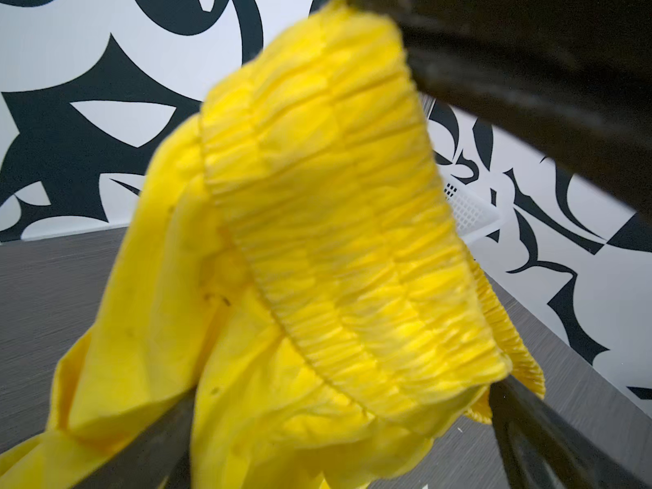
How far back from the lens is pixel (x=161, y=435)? 7.2 cm
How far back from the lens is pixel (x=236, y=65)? 45.5 cm
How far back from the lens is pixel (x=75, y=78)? 38.5 cm
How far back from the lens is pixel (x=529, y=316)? 49.7 cm
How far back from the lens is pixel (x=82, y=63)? 38.0 cm
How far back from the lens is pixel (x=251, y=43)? 44.6 cm
